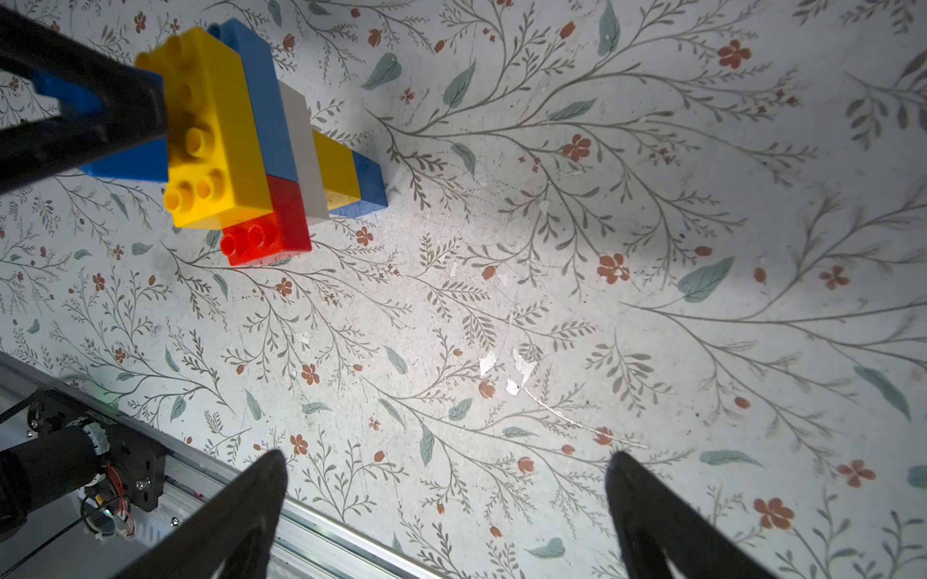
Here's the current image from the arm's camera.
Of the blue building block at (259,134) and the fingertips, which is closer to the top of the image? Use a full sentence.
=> The blue building block at (259,134) is nearer the top of the image than the fingertips.
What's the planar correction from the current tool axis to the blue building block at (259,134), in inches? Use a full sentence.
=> Aligning the claw with the blue building block at (259,134) in the gripper's own frame takes 3.2 in to the left and 3.1 in up.
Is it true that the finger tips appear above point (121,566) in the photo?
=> Yes.
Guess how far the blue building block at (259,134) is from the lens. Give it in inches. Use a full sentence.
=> Relative to the camera, the blue building block at (259,134) sits at a depth of 5.5 in.
